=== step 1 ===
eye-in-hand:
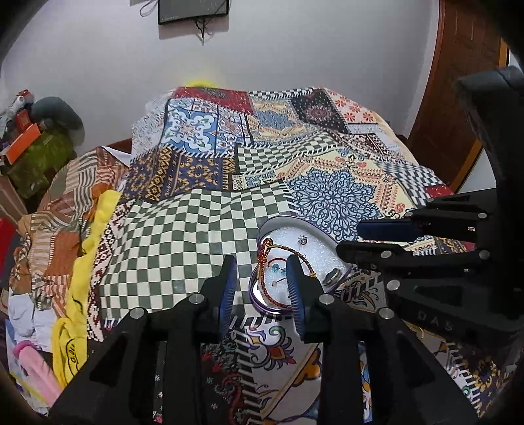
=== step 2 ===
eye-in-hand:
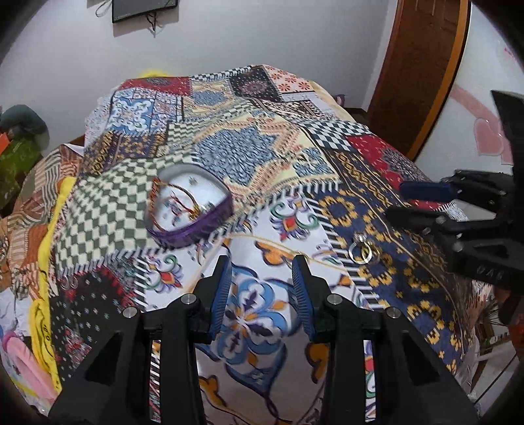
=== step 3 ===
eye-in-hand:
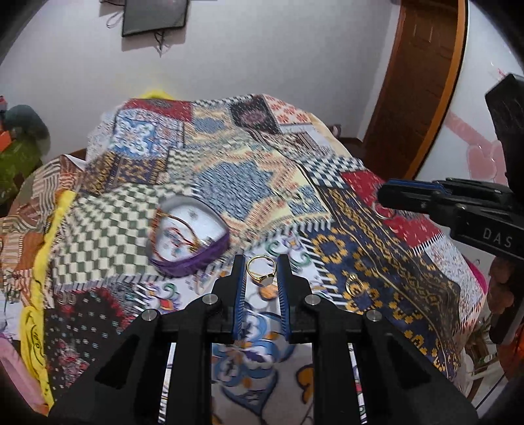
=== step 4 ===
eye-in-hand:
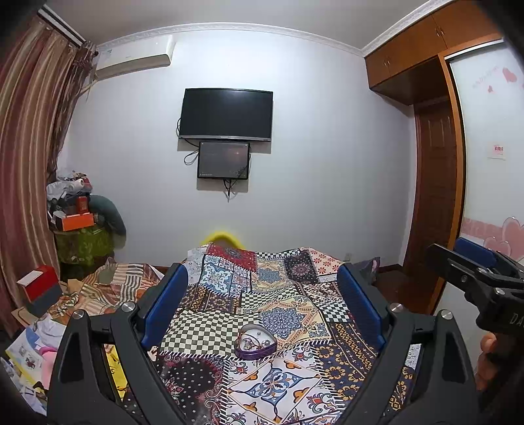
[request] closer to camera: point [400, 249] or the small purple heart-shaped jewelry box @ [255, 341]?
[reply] The small purple heart-shaped jewelry box @ [255, 341].
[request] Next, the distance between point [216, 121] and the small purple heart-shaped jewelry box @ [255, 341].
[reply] 57.8 inches.
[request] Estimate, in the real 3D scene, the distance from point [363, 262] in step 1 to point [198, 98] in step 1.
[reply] 20.8 inches.
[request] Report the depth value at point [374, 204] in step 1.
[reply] 9.5 inches.
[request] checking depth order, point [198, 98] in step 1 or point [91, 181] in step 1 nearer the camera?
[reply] Point [198, 98] in step 1.
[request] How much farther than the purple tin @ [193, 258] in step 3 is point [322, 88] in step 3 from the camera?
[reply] 49.7 inches.
